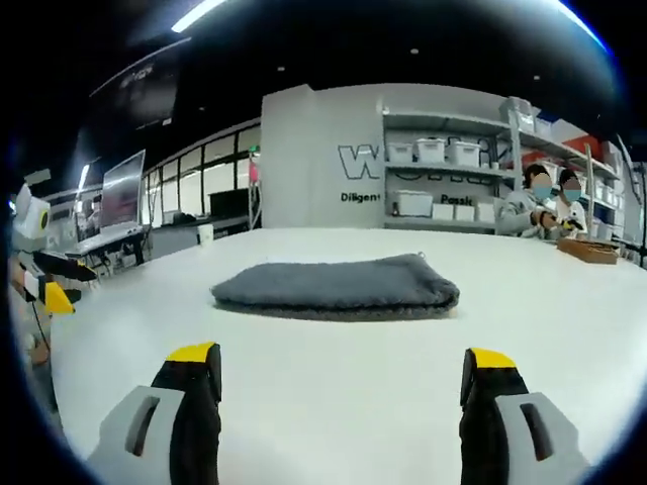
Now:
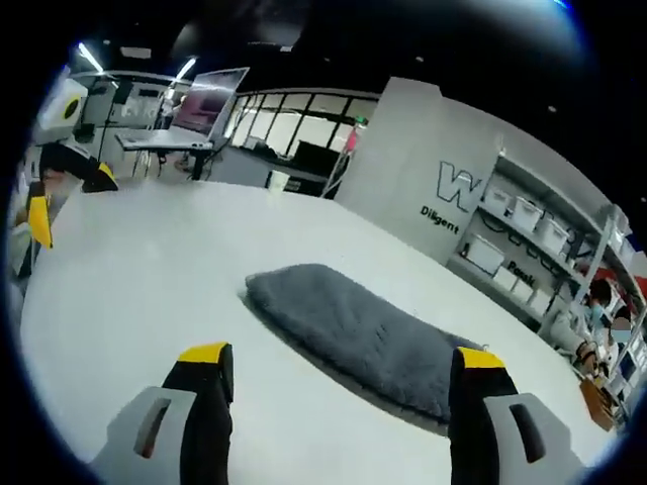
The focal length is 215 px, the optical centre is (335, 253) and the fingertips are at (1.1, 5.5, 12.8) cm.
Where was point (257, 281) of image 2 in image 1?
[218, 286]
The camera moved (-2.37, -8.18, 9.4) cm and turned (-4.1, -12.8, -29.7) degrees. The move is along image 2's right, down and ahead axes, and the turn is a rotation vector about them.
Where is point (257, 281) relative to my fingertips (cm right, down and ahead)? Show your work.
In image 1: (218, 286)
Lens distortion: too large to triangulate
Depth ≈ 24.0 cm
Right of the camera ≈ -9.2 cm
Down from the camera ≈ 3.4 cm
From the fingertips = (right, down, depth) - fingertips = (-9.2, 3.4, 24.0) - (1.1, 5.5, 12.8) = (-10.3, -2.1, 11.2) cm
Between the fingers? no
